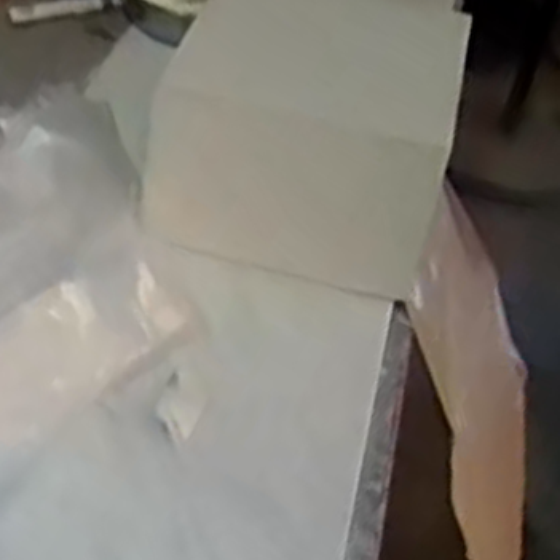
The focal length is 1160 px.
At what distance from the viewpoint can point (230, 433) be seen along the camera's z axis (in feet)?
2.388

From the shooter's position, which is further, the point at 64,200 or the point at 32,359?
the point at 64,200

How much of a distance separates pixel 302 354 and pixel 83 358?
159 mm

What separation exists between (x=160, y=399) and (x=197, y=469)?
64 mm

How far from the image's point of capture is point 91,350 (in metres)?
0.723

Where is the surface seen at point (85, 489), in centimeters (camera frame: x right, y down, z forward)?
(-11.5, 12.3, 67.0)

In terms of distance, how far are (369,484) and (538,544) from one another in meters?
1.139

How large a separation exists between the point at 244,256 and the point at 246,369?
0.217 meters

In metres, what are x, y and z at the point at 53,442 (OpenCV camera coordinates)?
(-0.136, 0.098, 0.681)

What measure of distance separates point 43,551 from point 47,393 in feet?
0.343

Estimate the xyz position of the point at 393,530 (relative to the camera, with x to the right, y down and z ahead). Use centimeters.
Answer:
(17.1, 38.1, 175.9)

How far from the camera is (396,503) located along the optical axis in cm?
175.5

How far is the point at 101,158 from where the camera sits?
863 mm

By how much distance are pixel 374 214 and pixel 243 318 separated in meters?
0.171

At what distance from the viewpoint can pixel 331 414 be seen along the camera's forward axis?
0.755 meters

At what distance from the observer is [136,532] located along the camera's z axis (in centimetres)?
65.8

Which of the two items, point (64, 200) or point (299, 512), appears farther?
point (64, 200)

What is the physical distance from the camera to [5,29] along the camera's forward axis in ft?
3.940

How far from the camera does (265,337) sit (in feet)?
2.670

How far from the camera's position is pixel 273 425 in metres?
0.734

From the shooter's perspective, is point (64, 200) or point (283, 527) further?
point (64, 200)
